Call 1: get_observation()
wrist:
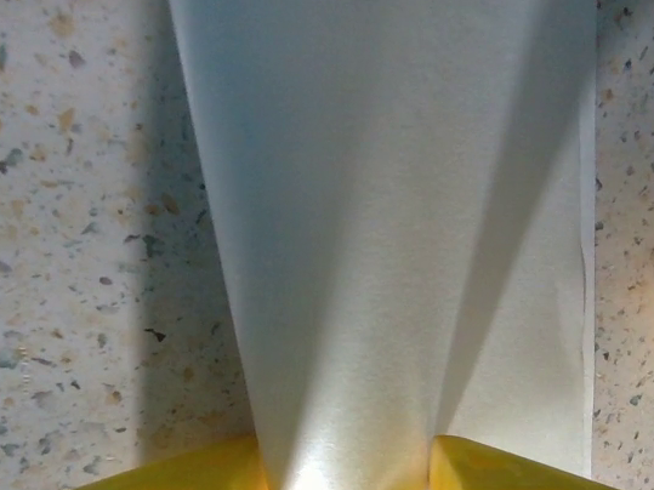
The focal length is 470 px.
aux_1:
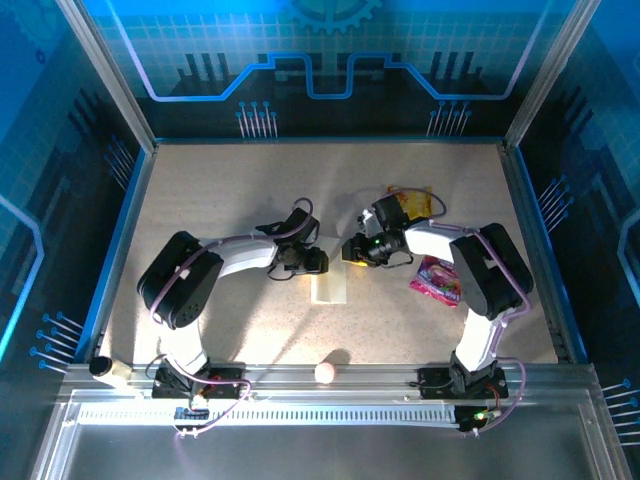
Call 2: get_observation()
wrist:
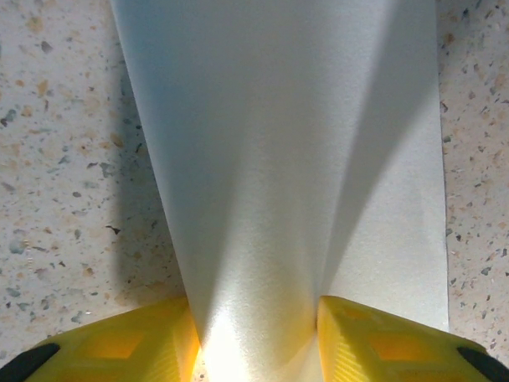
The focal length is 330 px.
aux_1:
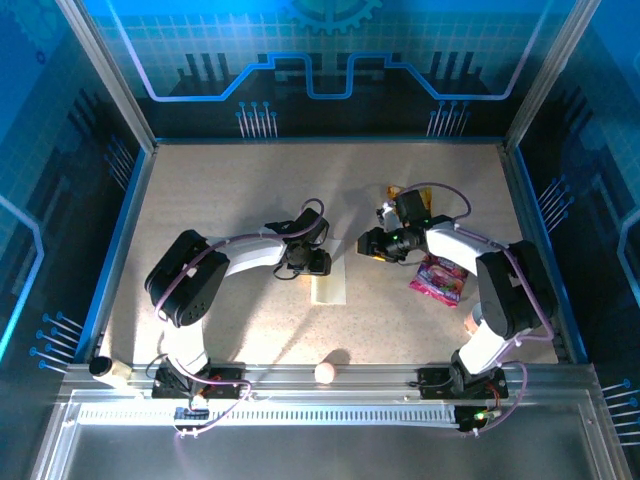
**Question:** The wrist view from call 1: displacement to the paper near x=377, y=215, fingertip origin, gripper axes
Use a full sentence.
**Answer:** In the end effector's own frame, reaching the paper near x=377, y=215 takes a move of 0.5 cm right, 4.4 cm up and 2.0 cm forward.

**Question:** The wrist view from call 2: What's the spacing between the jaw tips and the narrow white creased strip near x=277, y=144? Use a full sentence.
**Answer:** The separation between the fingertips and the narrow white creased strip near x=277, y=144 measures 4.8 cm.

